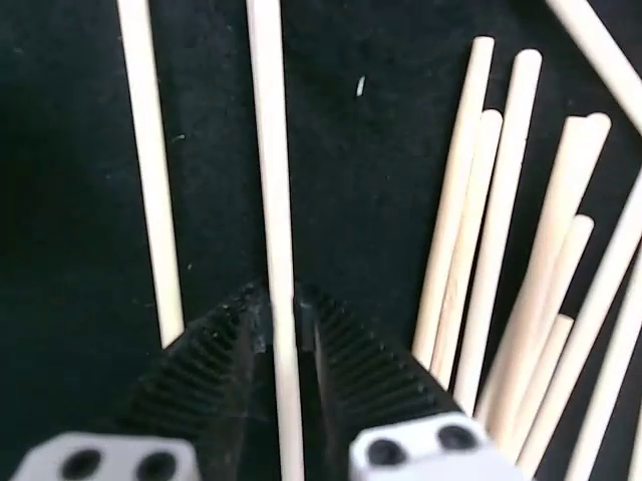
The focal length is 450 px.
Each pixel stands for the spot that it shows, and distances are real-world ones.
how far is it the spot at pixel (386,70) to the spot at pixel (546,189)
Tell me briefly. Roughly 52 mm in a straight line.
If you stretched a string from the spot at pixel (464,180) straight to the spot at pixel (530,348), how long would it be? Tell me briefly. About 52 mm apart.
The spot at pixel (530,348) is how far from the camera? Tell me briefly. Roughly 128 mm from the viewpoint.
please estimate depth for the spot at pixel (143,88)
Answer in a sentence. It's 112 mm away.
What's the as-the-crow-flies distance from the spot at pixel (65,99) to the spot at pixel (469,151)? Tell me briefly. Around 101 mm, point to point.
